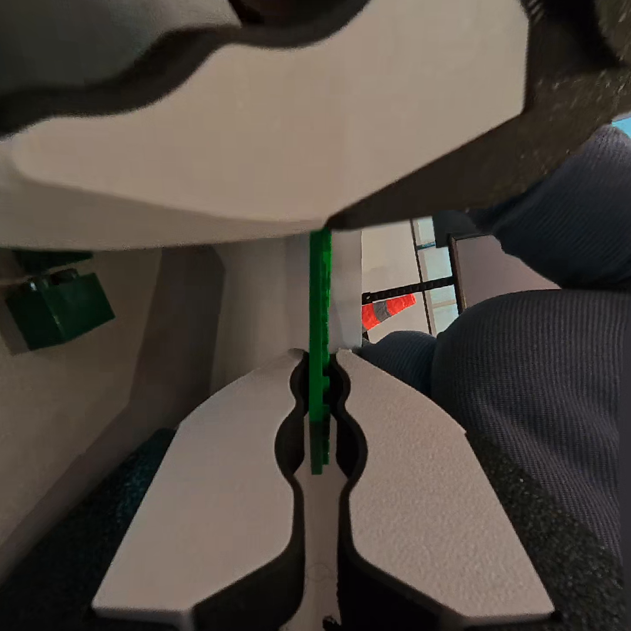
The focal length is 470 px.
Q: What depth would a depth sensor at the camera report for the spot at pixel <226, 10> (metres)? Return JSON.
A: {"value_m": 0.264}
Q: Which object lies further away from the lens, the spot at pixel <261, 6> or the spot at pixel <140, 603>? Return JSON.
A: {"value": "spot at pixel <261, 6>"}
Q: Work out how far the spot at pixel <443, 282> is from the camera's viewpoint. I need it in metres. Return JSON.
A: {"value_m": 1.623}
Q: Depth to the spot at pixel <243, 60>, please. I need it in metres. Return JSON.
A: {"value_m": 0.060}
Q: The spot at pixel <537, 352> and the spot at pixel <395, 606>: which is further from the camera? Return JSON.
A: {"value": "spot at pixel <537, 352>"}
